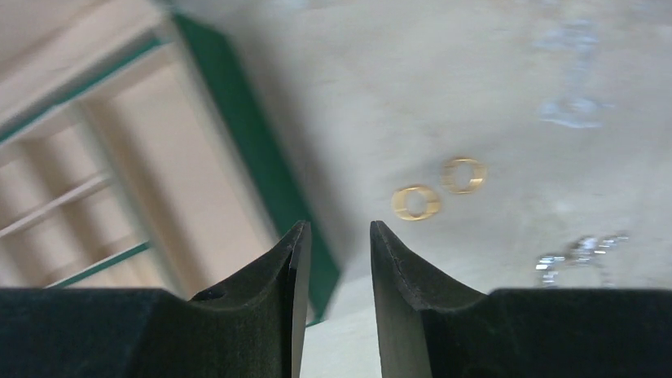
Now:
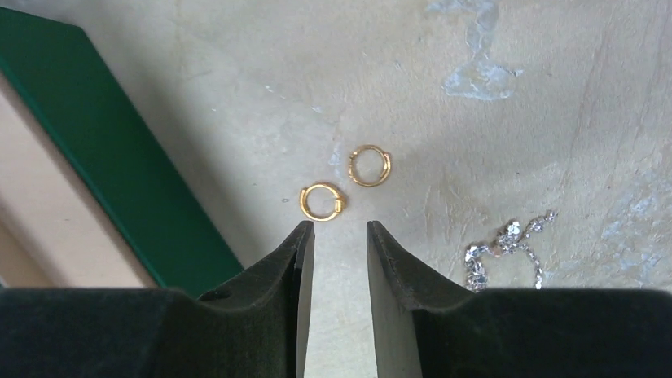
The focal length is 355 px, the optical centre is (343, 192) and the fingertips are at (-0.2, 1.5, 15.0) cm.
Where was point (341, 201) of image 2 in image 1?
[432, 204]
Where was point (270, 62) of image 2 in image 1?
[388, 78]
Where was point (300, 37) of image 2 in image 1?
[417, 59]
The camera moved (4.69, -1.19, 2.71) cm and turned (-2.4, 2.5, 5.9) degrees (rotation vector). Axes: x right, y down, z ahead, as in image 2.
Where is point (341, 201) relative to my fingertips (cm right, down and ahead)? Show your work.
Same point in image 1: (432, 204)
Lens distortion: small
Corrected for the turn = (432, 204) rotated by (2.4, -2.5, -5.9) degrees = (416, 181)
Shift in x = 416 - 341 = 75 px
Pixels from centre = 416 - 343 = 73 px
Depth = (focal length * move right - pixels from centre * move ahead) / shift = (355 * 4.69 - 73 * 2.71) / 75 = (1664.95 - 197.83) / 75 = 1467.12 / 75 = 19.6 cm
Right of the camera = (x - centre x) * depth / focal length = (341 - 343) * 19.6 / 355 = -0.1 cm
Down from the camera = (y - centre y) * depth / focal length = (201 - 192) * 19.6 / 355 = 0.5 cm
From the fingertips = (right, down, depth) - fingertips = (-0.1, 0.5, 19.6) - (-0.2, 1.5, 15.0) = (0.1, -1.0, 4.6) cm
Would the fingertips close on that exact spot? no
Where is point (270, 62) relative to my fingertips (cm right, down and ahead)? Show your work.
Same point in image 1: (388, 78)
Lens distortion: small
Corrected for the turn = (388, 78) rotated by (2.4, -2.5, -5.9) degrees = (360, 59)
Shift in x = 360 - 270 = 90 px
Pixels from centre = 360 - 343 = 17 px
Depth = (focal length * move right - pixels from centre * move ahead) / shift = (355 * 4.69 - 17 * 2.71) / 90 = (1664.95 - 46.07) / 90 = 1618.88 / 90 = 18.0 cm
Right of the camera = (x - centre x) * depth / focal length = (270 - 343) * 18.0 / 355 = -3.7 cm
Down from the camera = (y - centre y) * depth / focal length = (62 - 192) * 18.0 / 355 = -6.6 cm
From the fingertips = (right, down, depth) - fingertips = (-3.7, -6.6, 18.0) - (-0.2, 1.5, 15.0) = (-3.5, -8.1, 3.0) cm
Would the fingertips close on that exact spot? no
